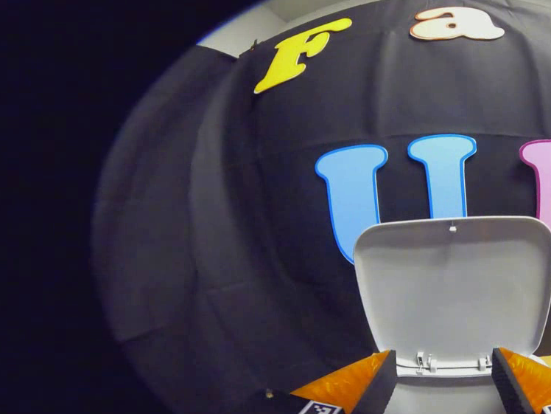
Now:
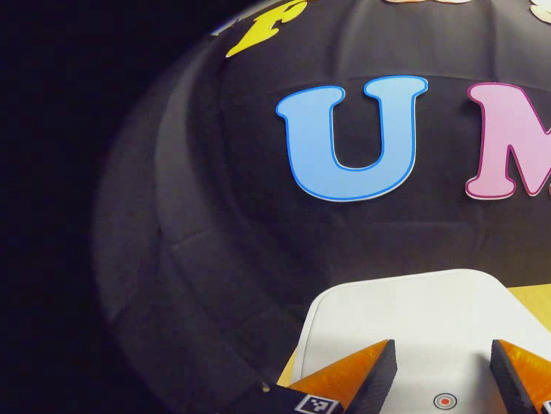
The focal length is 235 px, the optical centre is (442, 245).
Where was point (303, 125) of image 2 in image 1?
[346, 189]
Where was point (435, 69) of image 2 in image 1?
[482, 126]
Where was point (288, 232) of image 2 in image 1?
[331, 294]
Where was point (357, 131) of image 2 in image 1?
[403, 198]
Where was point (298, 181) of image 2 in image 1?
[342, 247]
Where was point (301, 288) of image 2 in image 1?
[343, 345]
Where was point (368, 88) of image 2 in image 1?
[412, 150]
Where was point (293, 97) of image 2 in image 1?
[333, 154]
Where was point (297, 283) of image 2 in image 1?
[338, 340]
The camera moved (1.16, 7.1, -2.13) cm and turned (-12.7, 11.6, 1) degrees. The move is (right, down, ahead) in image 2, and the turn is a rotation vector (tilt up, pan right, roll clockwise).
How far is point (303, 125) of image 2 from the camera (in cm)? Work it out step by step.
Same point in image 1: (346, 189)
Lens distortion: too large to triangulate
Depth ≈ 37.1 cm
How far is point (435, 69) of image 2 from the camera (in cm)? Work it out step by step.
Same point in image 1: (482, 126)
Lens distortion: too large to triangulate
Depth ≈ 36.1 cm
